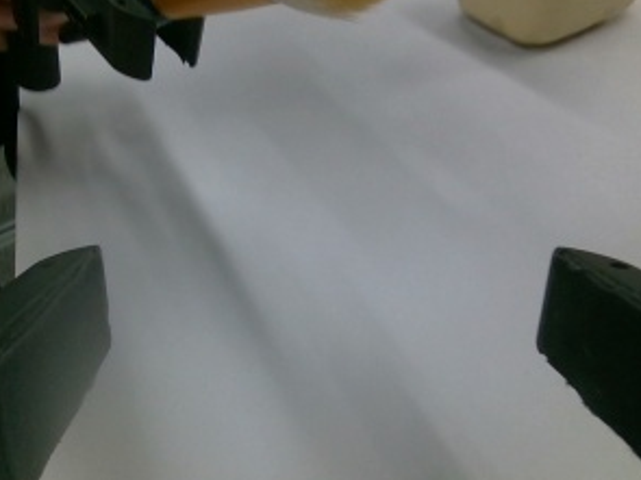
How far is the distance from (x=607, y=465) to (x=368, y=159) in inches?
6.21

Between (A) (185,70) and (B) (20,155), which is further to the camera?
(A) (185,70)

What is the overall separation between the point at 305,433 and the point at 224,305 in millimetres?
64

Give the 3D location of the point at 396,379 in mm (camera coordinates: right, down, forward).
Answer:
(26, 49, 170)

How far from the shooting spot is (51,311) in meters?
0.059

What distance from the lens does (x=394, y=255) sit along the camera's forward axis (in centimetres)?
20.5

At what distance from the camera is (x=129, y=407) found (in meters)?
0.174

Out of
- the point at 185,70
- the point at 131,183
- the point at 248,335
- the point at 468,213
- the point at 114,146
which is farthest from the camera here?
the point at 185,70

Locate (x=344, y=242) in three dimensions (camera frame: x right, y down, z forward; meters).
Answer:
(0.010, 0.001, 0.212)

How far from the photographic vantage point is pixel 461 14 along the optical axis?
326 mm

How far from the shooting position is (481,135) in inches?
9.67

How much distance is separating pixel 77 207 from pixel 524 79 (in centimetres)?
26.0

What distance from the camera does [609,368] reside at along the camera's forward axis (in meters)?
0.081

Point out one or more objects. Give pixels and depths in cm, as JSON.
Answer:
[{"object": "cup", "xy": [546, 5], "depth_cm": 26.4}]

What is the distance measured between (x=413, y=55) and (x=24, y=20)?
0.222 meters

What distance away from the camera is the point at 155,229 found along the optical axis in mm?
233

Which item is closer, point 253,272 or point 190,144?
point 253,272

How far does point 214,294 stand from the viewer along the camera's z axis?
0.203 metres
